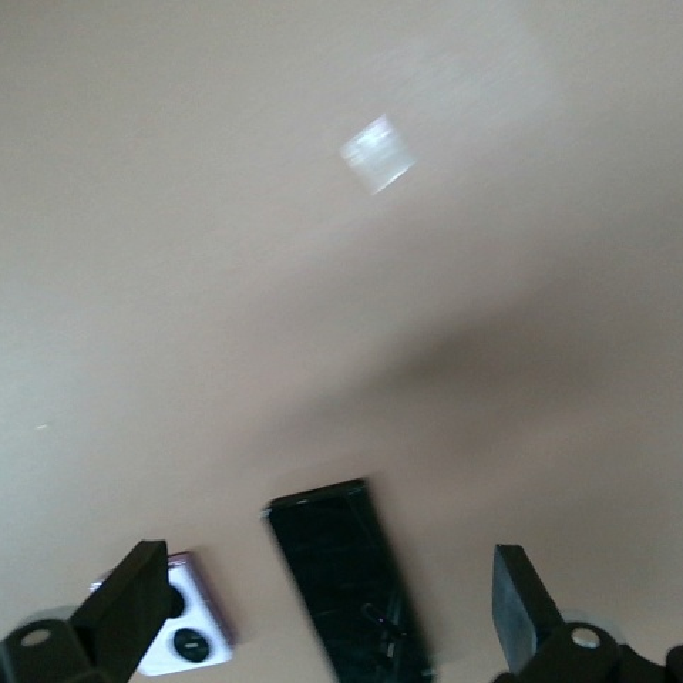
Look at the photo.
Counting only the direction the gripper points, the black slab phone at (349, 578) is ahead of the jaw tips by 18.3 cm.
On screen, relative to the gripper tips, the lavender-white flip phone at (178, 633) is lower.
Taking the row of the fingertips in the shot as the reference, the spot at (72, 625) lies below it.
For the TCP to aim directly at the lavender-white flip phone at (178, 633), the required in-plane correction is 12.3 cm to the left and 15.8 cm down.
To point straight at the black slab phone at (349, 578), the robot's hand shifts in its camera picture down.
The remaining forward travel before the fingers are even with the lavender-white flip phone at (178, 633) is 20.8 cm.
